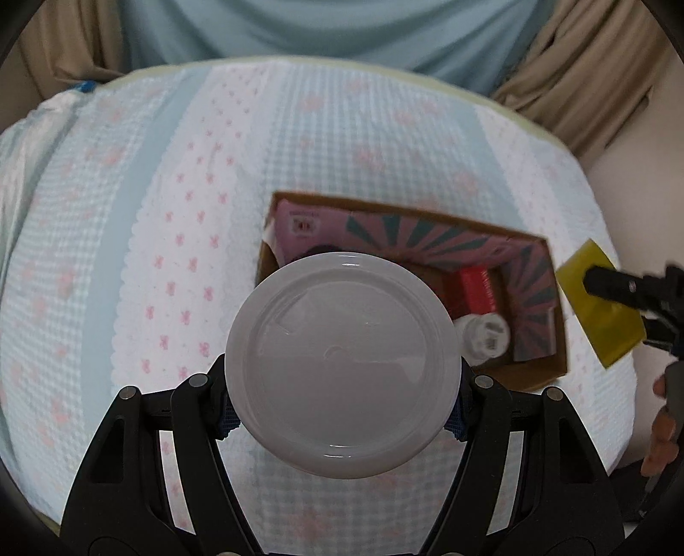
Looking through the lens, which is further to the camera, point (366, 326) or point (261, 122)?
point (261, 122)

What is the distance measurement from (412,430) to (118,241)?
0.368 metres

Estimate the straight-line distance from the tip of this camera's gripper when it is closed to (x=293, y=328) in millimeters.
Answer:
60

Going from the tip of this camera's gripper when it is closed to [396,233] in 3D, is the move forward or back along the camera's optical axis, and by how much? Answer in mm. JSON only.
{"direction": "forward", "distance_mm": 119}

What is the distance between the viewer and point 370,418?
63 millimetres

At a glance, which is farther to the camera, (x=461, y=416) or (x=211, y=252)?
(x=211, y=252)

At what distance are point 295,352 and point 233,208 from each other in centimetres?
27.0

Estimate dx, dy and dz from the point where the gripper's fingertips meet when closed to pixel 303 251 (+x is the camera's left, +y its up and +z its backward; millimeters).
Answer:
(40, 47, -148)

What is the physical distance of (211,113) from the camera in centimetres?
34.8

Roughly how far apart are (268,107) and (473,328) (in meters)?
0.427

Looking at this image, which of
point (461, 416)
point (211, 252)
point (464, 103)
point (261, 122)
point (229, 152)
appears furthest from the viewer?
point (464, 103)

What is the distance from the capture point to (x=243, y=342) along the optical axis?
0.235 feet

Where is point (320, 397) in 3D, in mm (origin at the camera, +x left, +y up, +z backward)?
(6, -37, -66)

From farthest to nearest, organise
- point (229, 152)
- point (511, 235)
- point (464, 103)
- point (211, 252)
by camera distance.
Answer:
point (464, 103)
point (229, 152)
point (211, 252)
point (511, 235)

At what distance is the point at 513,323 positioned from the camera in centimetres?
29.4

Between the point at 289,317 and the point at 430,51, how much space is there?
3.030 ft

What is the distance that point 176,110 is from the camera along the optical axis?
1.115 feet

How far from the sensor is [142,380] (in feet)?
0.662

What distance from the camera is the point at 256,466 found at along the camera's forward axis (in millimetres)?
198

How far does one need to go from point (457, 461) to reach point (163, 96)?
30.08 inches

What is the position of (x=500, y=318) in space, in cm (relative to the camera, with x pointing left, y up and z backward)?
(-13.8, -4.8, -19.4)

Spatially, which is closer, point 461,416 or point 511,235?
point 461,416

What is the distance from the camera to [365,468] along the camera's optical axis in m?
0.057

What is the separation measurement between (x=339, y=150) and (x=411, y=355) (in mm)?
347

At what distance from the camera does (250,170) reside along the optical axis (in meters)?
0.320

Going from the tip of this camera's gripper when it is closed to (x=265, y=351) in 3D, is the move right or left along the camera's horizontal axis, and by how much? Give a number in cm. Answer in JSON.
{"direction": "left", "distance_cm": 2.2}

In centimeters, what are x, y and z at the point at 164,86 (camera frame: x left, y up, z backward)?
(37.2, 37.1, -36.0)
